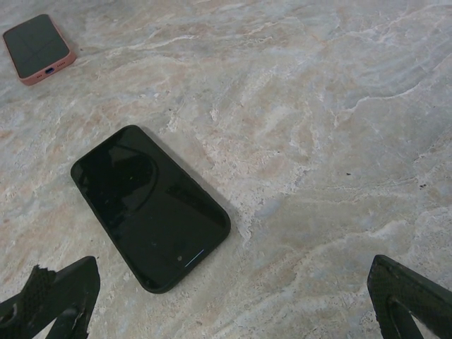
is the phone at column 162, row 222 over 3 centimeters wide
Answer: yep
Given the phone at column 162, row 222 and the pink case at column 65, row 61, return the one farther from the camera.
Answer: pink case
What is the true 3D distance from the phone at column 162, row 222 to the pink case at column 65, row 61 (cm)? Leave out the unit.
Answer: 28.0
